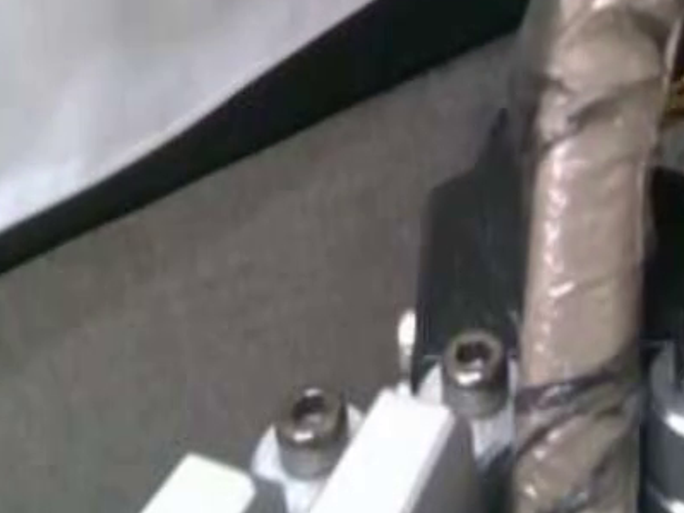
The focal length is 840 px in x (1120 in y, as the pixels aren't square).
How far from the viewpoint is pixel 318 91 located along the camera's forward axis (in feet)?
0.898

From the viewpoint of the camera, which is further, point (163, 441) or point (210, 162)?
point (163, 441)

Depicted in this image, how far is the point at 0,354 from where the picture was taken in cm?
31.5

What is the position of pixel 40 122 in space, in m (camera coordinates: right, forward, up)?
(-0.059, 0.174, 0.020)

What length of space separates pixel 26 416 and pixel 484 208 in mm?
261

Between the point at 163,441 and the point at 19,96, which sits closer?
the point at 19,96

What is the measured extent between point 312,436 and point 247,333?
0.228 m

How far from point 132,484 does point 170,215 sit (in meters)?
0.128

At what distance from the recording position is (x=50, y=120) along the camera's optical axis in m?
0.175

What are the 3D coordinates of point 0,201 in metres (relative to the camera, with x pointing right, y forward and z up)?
(-0.067, 0.178, 0.009)

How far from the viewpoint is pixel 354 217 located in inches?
11.90

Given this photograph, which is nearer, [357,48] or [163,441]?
[357,48]

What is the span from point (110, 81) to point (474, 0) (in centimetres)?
13.7

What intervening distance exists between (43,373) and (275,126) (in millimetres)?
117

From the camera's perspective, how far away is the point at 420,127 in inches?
11.20

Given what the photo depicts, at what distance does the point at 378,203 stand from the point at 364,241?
0.015 metres

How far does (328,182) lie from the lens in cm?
29.0

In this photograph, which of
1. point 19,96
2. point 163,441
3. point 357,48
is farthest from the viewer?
point 163,441

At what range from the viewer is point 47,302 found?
0.302 metres

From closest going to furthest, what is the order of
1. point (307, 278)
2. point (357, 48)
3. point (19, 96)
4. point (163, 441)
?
point (19, 96)
point (357, 48)
point (307, 278)
point (163, 441)

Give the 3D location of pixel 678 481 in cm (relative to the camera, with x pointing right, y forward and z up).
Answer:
(4.0, 9.8, -2.0)

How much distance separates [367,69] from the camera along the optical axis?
0.274 m

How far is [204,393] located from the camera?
1.146ft
